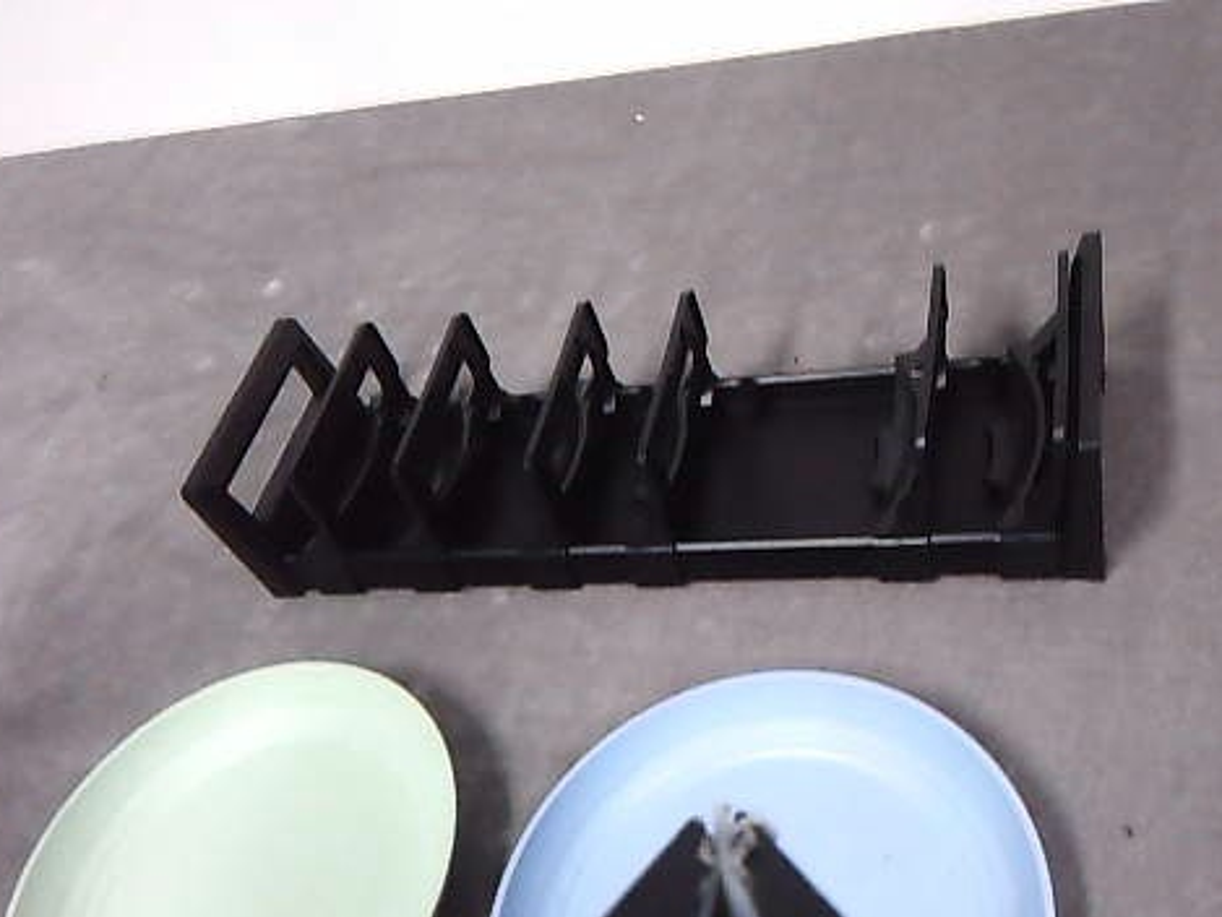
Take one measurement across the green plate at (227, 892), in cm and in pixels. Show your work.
Physical size ≈ 18.7 cm
Edge pixels: (12, 903), (451, 844)
Apparent size = √((451 - 12)² + (903 - 844)²) = 443 px
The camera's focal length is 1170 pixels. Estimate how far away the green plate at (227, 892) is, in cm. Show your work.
Distance = focal length · physical size / apparent size = 1170 · 18.7 / 443 = 49.4 cm
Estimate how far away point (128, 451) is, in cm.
70.0
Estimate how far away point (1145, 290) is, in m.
0.560
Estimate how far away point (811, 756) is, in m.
0.466
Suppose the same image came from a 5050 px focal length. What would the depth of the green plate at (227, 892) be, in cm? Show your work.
Distance = focal length · physical size / apparent size = 5050 · 18.7 / 443 = 213.2 cm
